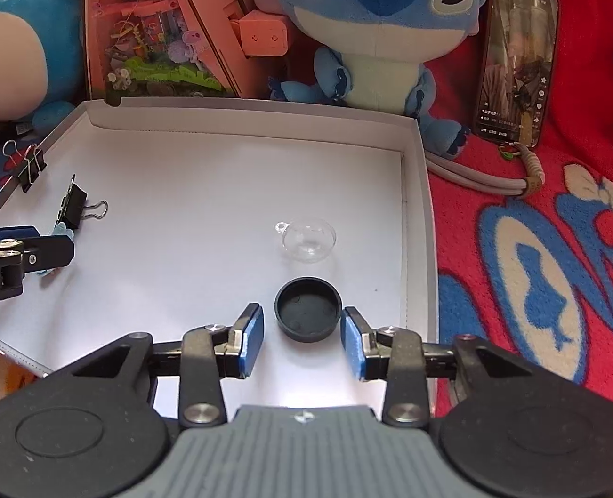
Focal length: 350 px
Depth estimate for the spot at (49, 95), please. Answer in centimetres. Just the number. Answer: 25.3
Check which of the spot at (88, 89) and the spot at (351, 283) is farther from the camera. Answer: spot at (88, 89)
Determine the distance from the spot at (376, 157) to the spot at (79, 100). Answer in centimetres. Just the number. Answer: 31.1
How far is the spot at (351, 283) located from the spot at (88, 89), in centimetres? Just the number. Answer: 30.1
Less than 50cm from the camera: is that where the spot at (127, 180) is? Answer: Yes
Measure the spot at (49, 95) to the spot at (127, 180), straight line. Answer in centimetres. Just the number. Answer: 15.5
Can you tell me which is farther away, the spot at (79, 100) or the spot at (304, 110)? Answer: spot at (79, 100)
